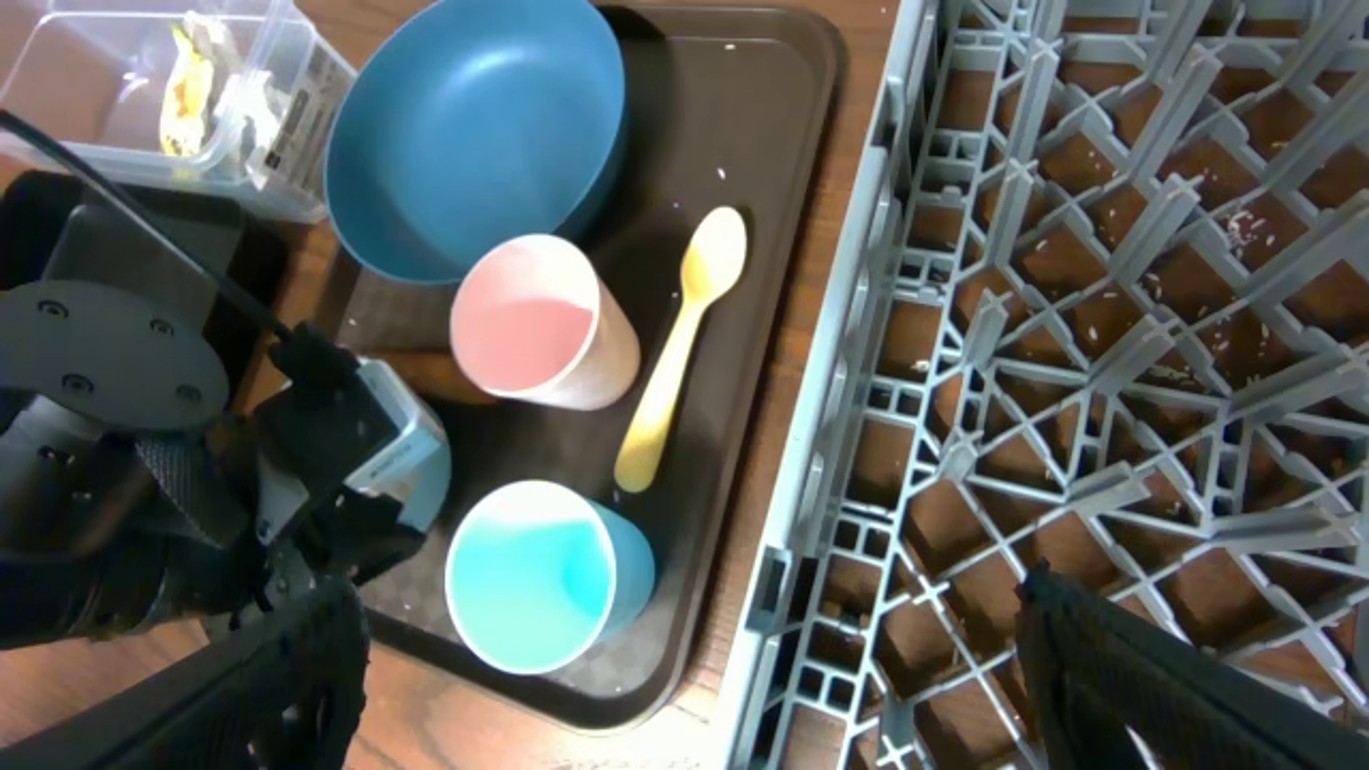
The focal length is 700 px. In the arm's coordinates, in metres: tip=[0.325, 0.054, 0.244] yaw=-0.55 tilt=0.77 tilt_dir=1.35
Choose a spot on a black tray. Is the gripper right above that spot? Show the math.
Black tray: pixel (734, 67)
Where the gripper would land: (837, 604)
Error right in the image ~ -0.043 m
Error up in the image ~ 0.306 m
Image right, in the arm's axes = (cos(yaw), sin(yaw)) = (cos(-0.55), sin(-0.55)) = (0.853, -0.523)
Image up, in the arm's axes = (-sin(yaw), cos(yaw)) = (0.523, 0.853)
Move = error right * image right + error up * image up = -0.043 * (0.853, -0.523) + 0.306 * (0.523, 0.853) = (0.123, 0.284) m
Target = tip + move = (0.325, 0.054) + (0.123, 0.284) = (0.448, 0.338) m
Length of the move = sqrt(0.123**2 + 0.284**2) = 0.309 m
Lined up (within 0.02 m)? 0.309 >= 0.02, so no
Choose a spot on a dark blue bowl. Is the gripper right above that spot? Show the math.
Dark blue bowl: pixel (478, 129)
Where the gripper would land: (837, 604)
Error right in the image ~ -0.217 m
Error up in the image ~ 0.298 m
Image right, in the arm's axes = (cos(yaw), sin(yaw)) = (cos(-0.55), sin(-0.55)) = (0.853, -0.523)
Image up, in the arm's axes = (-sin(yaw), cos(yaw)) = (0.523, 0.853)
Move = error right * image right + error up * image up = -0.217 * (0.853, -0.523) + 0.298 * (0.523, 0.853) = (-0.029, 0.368) m
Target = tip + move = (0.325, 0.054) + (-0.029, 0.368) = (0.296, 0.422) m
Length of the move = sqrt((-0.029)**2 + 0.368**2) = 0.369 m
Lined up (within 0.02 m)? 0.369 >= 0.02, so no
